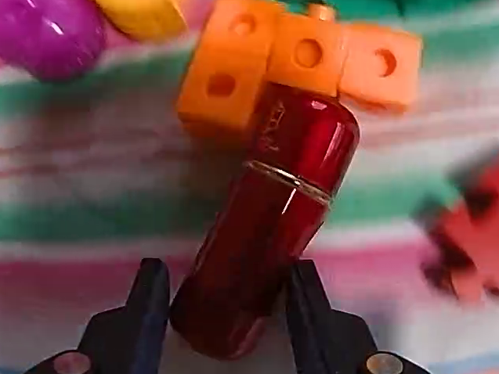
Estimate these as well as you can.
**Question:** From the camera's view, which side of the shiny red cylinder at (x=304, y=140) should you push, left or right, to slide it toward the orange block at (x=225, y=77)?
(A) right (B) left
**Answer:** A

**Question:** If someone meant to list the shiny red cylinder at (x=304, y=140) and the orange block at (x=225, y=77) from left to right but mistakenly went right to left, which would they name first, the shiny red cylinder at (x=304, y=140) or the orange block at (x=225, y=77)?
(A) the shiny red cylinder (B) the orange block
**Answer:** A

